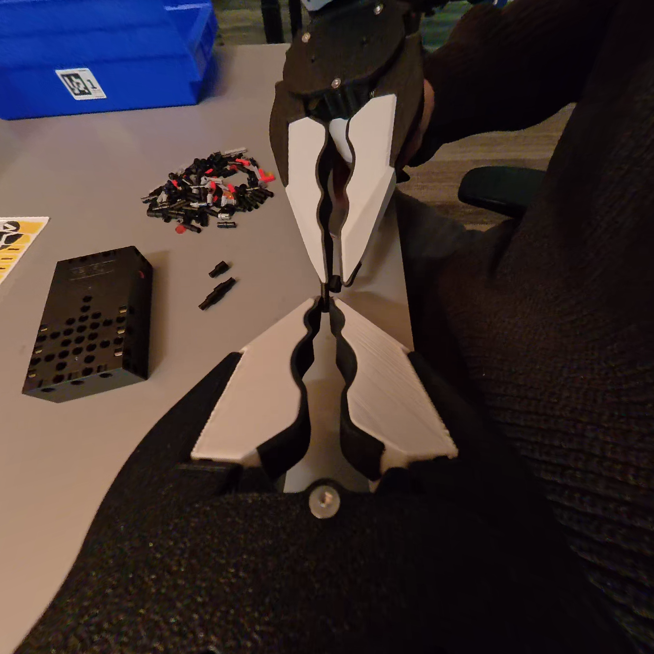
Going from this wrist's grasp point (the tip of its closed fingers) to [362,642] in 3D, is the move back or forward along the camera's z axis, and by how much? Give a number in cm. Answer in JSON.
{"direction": "back", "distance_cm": 11.5}

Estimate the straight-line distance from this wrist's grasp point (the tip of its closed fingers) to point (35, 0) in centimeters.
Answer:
44.6

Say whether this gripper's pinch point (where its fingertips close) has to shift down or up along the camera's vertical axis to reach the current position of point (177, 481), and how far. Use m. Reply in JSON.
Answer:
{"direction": "down", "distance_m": 0.047}

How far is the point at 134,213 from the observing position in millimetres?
268

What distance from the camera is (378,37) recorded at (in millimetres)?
148

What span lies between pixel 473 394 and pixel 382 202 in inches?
4.51

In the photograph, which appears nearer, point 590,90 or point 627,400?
point 627,400

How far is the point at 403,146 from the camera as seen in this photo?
0.471 ft

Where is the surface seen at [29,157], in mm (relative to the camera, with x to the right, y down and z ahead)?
(-351, -199, 324)

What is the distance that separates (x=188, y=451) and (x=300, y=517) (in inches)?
1.26

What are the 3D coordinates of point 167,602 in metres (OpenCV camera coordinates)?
(-0.023, 0.040, 0.040)

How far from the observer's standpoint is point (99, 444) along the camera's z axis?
16.5cm

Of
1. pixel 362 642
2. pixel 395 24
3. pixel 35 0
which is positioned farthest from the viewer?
pixel 35 0

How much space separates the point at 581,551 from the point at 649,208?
0.136 metres

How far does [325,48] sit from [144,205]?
0.715ft

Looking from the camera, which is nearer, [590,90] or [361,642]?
[361,642]

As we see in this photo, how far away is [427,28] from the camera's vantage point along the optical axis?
7.447 feet

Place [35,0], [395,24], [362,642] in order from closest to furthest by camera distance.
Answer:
1. [362,642]
2. [395,24]
3. [35,0]

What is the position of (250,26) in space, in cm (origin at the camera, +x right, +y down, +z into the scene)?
(-65.0, -254.3, 232.1)

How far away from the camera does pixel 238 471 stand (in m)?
0.061

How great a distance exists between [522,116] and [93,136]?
18.84 inches

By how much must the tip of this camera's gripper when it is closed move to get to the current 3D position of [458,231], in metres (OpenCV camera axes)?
(0.168, -0.108, 0.199)

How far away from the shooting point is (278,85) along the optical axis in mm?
174

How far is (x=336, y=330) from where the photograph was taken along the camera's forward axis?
0.416 feet

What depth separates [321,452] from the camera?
6.26 inches

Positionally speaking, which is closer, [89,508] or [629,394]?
[629,394]

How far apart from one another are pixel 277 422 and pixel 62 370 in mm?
171
